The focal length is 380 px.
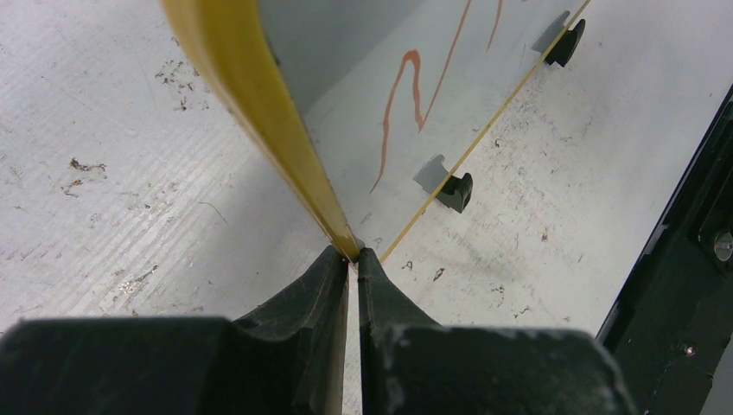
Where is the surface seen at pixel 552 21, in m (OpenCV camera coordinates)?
(0.144, -0.146, 0.284)

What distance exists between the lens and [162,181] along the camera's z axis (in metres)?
0.192

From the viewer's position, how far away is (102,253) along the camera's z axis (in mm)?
182

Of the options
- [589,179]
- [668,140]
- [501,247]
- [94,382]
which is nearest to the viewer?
[94,382]

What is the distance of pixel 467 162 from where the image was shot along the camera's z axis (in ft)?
0.849

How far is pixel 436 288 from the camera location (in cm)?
25.1

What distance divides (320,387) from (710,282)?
1.448ft

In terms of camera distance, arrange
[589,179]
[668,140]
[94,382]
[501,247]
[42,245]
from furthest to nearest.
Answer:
[668,140], [589,179], [501,247], [42,245], [94,382]

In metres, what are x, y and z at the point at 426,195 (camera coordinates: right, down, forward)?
(0.041, -0.011, 0.247)

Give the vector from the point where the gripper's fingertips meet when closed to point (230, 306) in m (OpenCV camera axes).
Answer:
(-0.068, 0.035, 0.055)

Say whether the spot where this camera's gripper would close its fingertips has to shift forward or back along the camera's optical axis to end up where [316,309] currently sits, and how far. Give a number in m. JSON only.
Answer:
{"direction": "back", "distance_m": 0.065}

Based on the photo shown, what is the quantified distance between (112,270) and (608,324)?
1.196 ft

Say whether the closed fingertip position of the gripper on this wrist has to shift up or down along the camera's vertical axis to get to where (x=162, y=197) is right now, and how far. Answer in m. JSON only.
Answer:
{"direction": "up", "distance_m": 0.024}

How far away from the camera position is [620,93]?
0.313 meters

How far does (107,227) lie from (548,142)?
293mm

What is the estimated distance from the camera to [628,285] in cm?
32.5

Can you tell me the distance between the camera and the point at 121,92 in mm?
184

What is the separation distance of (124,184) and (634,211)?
38.1cm

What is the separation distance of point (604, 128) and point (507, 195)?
0.382 feet

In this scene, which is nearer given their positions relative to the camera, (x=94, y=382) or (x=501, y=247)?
(x=94, y=382)

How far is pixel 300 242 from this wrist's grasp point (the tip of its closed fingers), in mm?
75

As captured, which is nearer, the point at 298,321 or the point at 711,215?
the point at 298,321

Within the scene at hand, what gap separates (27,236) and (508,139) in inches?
11.30

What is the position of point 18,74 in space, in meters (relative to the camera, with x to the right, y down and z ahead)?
(-0.159, -0.063, 0.170)

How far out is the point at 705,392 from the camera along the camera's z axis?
0.356 m

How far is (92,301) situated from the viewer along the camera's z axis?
0.594 feet

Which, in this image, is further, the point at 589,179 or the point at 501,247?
the point at 589,179
